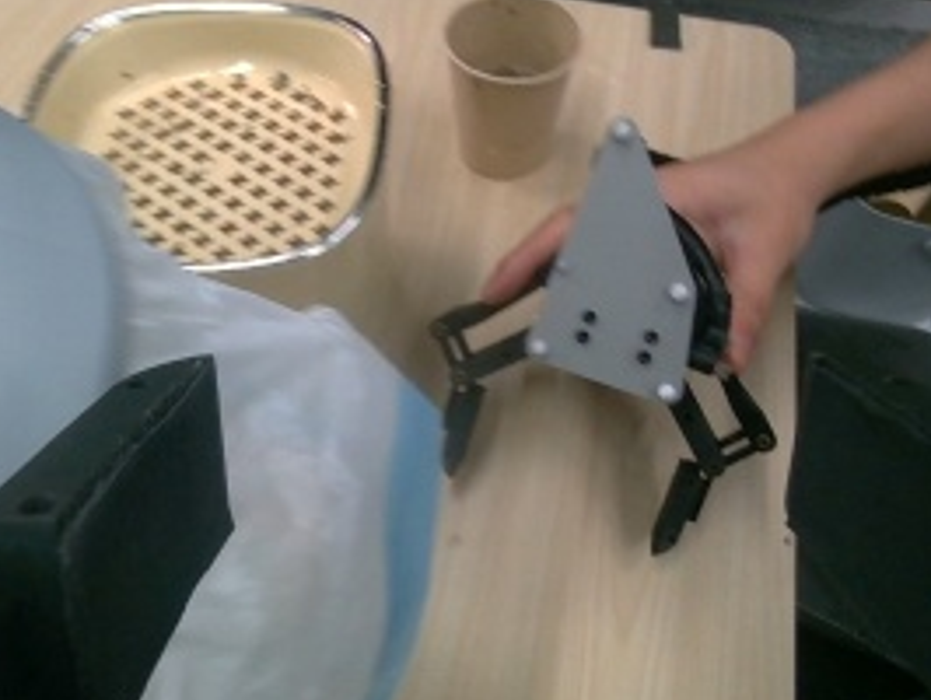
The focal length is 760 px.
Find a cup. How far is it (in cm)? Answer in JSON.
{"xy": [512, 29], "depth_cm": 42.3}
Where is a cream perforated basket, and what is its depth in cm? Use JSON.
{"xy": [218, 96], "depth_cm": 34.7}
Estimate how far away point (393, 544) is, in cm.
15.5
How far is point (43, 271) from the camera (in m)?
0.119
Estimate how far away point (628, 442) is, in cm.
36.9
